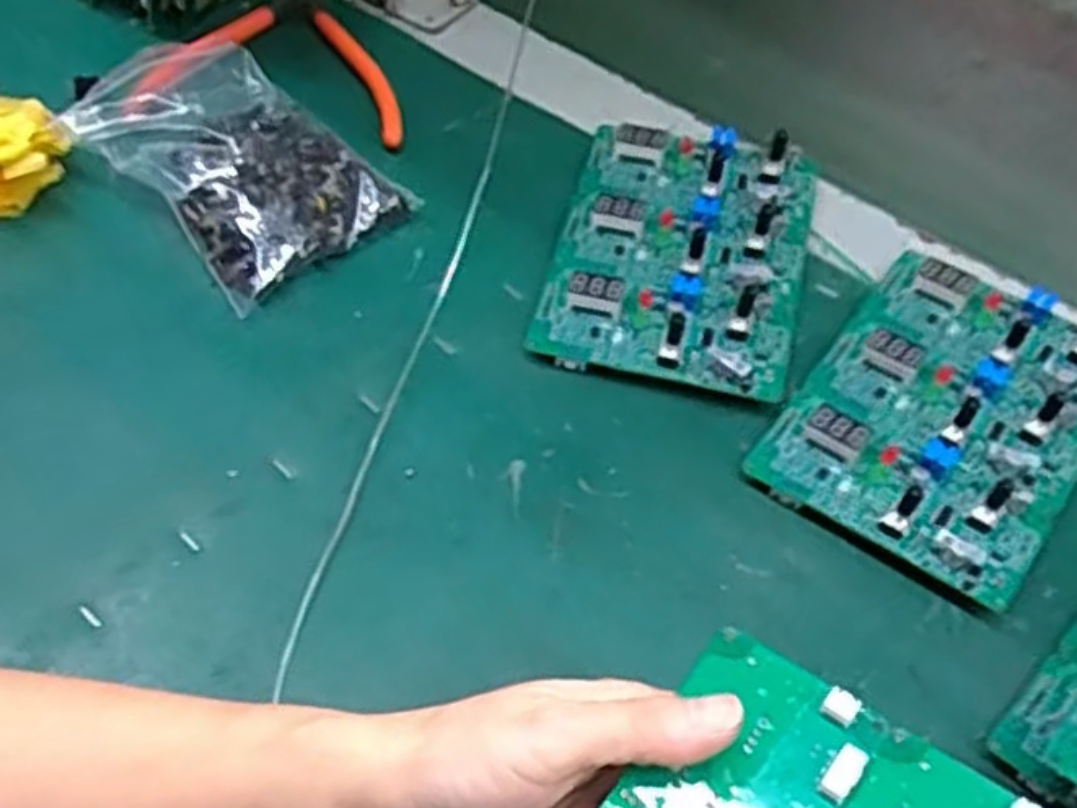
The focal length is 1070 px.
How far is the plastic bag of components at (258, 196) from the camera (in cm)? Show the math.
Edge pixels: (134, 58), (335, 261)
True span: about 13.3 cm
Span in pixels = sqrt((335 - 134)^2 + (261 - 58)^2) = 286 px
Distance from the camera = focal length * true span / span in pixels = 1070 * 13.3 / 286 = 49.8 cm
